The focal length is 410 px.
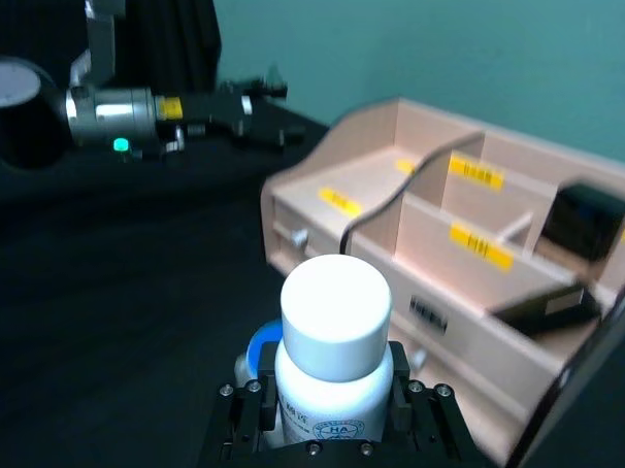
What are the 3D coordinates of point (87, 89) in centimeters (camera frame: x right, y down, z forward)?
(-19.8, -12.8, 35.3)

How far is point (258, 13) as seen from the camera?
824 mm

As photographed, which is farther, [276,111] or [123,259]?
[276,111]

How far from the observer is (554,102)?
17.63 inches

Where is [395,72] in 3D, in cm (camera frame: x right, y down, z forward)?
(12.5, -24.4, 60.8)

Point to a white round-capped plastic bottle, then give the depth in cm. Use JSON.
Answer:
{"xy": [334, 331], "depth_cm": 11.8}

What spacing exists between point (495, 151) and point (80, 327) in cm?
40.6

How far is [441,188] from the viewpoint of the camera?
0.36 meters

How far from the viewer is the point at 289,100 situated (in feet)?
2.79

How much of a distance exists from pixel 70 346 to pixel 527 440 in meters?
0.34

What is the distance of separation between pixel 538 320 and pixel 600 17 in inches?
13.22

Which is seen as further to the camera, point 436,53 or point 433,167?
point 436,53

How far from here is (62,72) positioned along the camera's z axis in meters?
0.84

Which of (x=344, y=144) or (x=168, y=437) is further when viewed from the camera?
(x=344, y=144)

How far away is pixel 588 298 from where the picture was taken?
0.723 feet

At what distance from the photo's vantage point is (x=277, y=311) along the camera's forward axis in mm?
370

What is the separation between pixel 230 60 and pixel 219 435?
1.00 m

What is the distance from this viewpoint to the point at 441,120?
40.6cm
